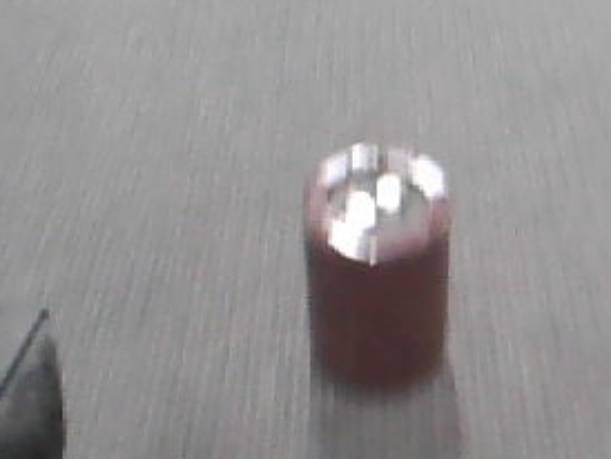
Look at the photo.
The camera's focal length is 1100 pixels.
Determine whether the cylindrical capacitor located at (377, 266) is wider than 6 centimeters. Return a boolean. False
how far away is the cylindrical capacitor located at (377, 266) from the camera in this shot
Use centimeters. Roughly 21.1 centimeters
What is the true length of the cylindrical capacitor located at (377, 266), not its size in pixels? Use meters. Roughly 0.053 meters
